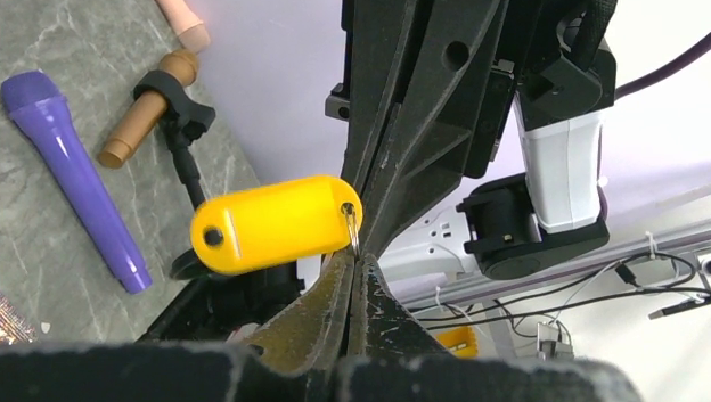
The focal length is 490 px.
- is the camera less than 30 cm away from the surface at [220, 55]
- no
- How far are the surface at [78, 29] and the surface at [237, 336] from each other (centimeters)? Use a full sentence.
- The straight-line distance between the surface at [78, 29] and the surface at [237, 336] is 41.0 cm.
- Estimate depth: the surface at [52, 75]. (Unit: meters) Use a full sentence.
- The surface at [52, 75] lies at roughly 0.537 m from the camera.
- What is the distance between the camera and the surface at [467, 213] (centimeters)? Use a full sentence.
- The camera is separated from the surface at [467, 213] by 51.7 cm.
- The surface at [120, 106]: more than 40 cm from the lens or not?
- yes
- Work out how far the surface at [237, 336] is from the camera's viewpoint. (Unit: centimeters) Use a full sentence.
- The range from the camera to the surface at [237, 336] is 60.7 cm.
